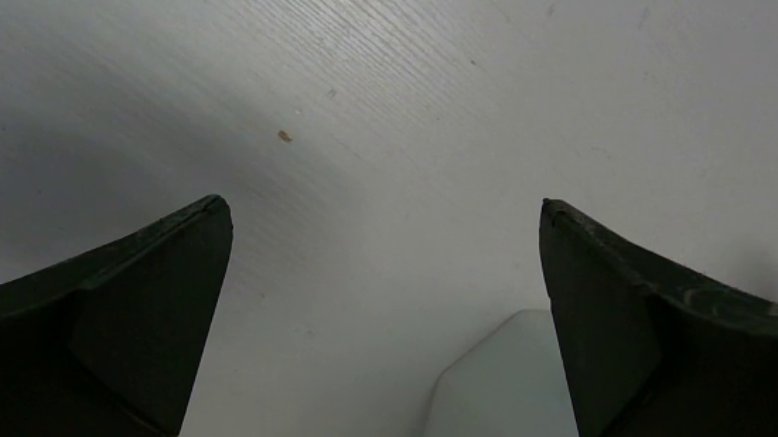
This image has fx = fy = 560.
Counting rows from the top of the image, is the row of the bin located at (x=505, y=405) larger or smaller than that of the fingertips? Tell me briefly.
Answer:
The row number is larger for the bin located at (x=505, y=405).
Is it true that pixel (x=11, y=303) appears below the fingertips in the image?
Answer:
Yes.
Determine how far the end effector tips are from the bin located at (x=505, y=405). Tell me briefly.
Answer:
That's about 17.6cm.
